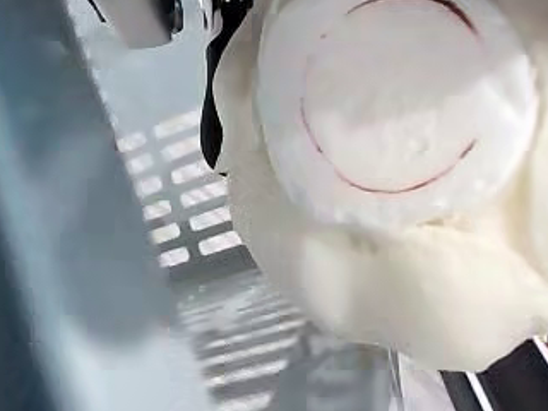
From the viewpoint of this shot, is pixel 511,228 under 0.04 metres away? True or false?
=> False.
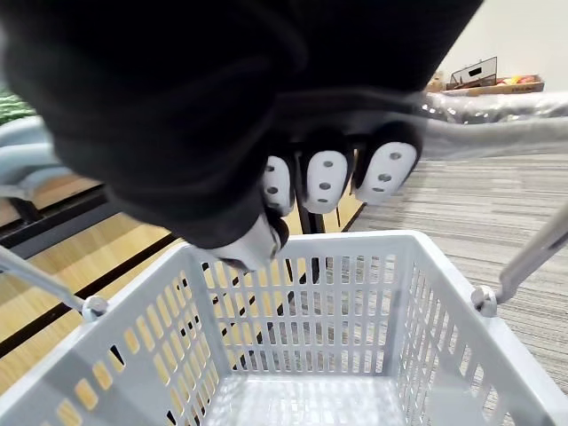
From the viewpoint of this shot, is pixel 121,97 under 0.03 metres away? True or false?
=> False.
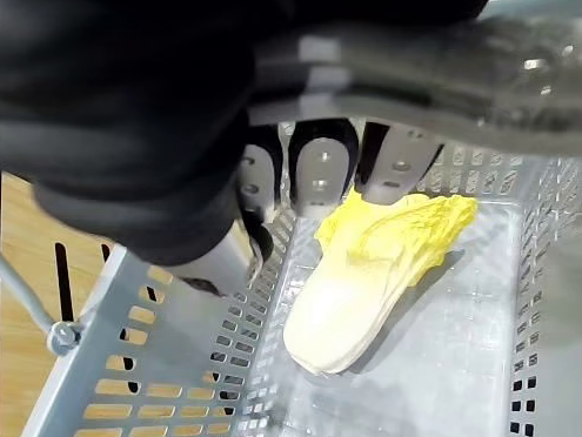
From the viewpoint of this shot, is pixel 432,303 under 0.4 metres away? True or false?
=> True.
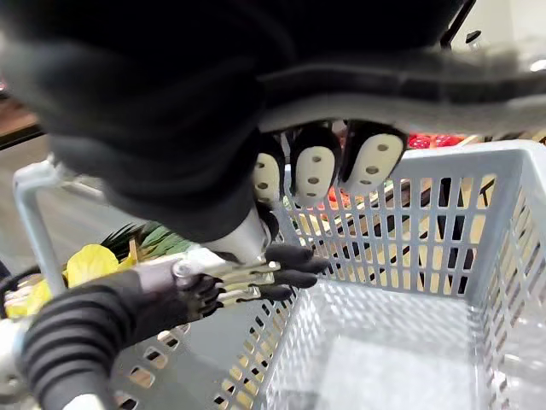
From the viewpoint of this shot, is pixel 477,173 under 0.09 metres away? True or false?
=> False.
